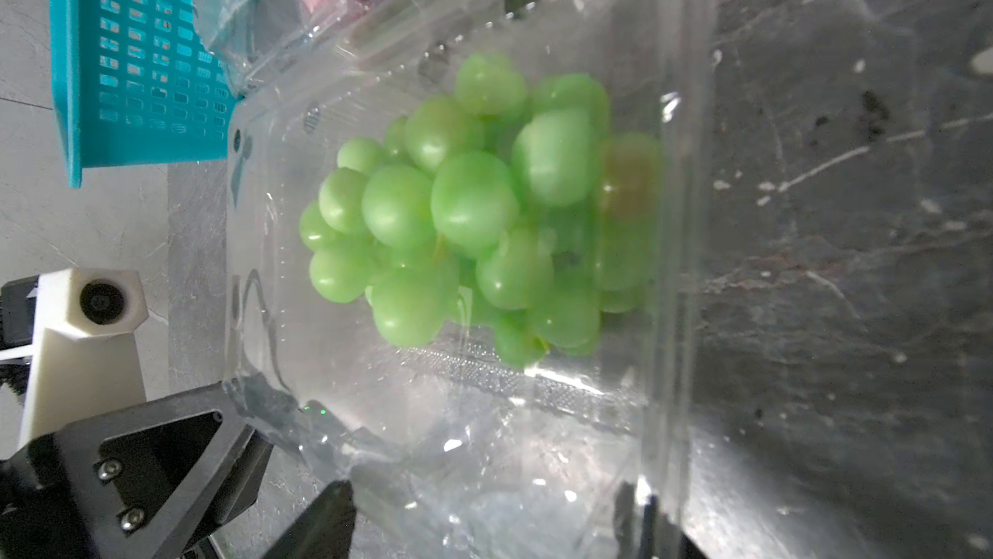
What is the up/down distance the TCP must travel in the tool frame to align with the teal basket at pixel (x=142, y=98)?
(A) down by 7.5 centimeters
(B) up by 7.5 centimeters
(B)
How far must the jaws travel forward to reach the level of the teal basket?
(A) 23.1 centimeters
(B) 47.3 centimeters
(A)
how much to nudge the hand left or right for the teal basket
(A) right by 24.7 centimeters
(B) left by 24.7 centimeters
(B)
